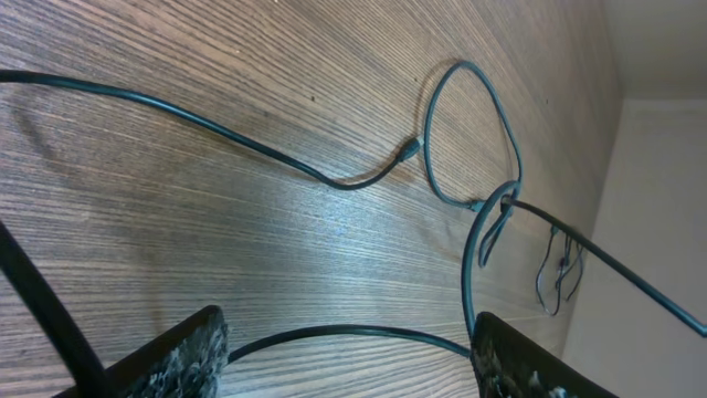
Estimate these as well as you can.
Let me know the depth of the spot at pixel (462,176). Approx. 0.327 metres
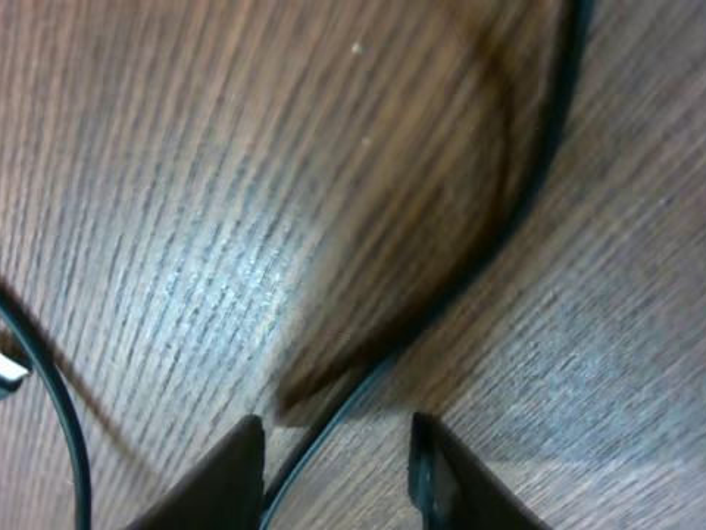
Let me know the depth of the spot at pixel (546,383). Approx. 0.086 metres
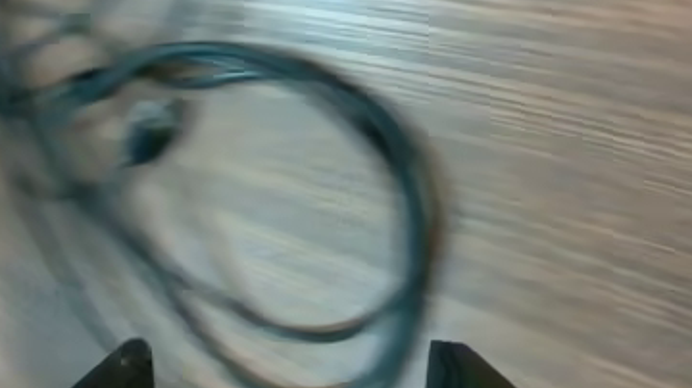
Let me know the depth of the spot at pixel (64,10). Approx. 0.244 metres
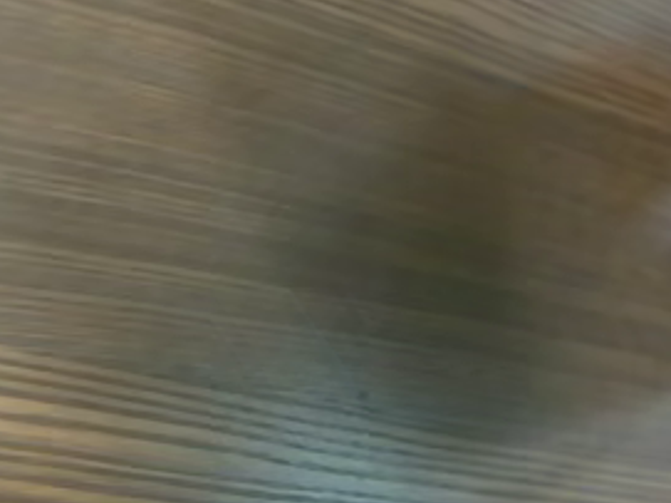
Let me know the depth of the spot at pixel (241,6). Approx. 0.214 metres
